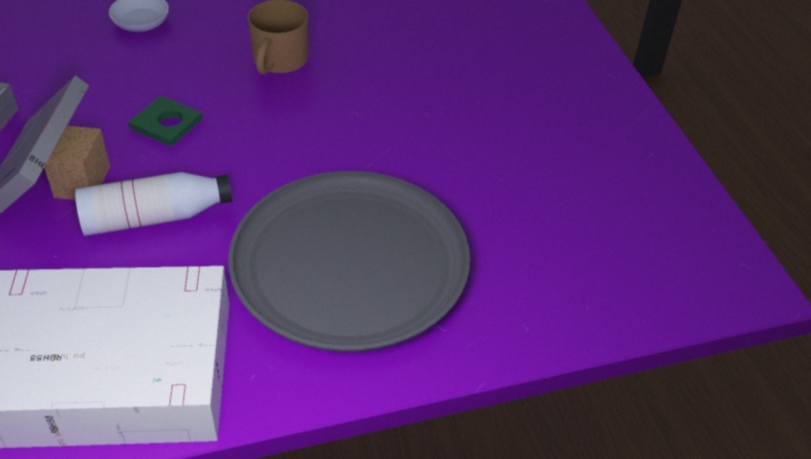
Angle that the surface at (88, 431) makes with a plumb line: 0 deg
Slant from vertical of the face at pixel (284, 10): 1 deg
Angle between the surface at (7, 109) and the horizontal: 90 deg
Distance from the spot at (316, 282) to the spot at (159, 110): 32.4 centimetres
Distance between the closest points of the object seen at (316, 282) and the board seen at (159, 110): 15.3 centimetres
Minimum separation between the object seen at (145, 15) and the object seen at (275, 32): 12.9 centimetres
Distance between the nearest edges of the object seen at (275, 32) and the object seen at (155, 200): 18.8 centimetres
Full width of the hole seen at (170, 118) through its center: 2.9 centimetres
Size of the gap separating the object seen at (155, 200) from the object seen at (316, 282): 2.4 centimetres
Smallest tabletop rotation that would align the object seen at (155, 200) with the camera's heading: 72 deg
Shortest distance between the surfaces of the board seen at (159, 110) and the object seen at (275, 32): 8.8 centimetres
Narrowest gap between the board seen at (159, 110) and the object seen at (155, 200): 8.6 centimetres
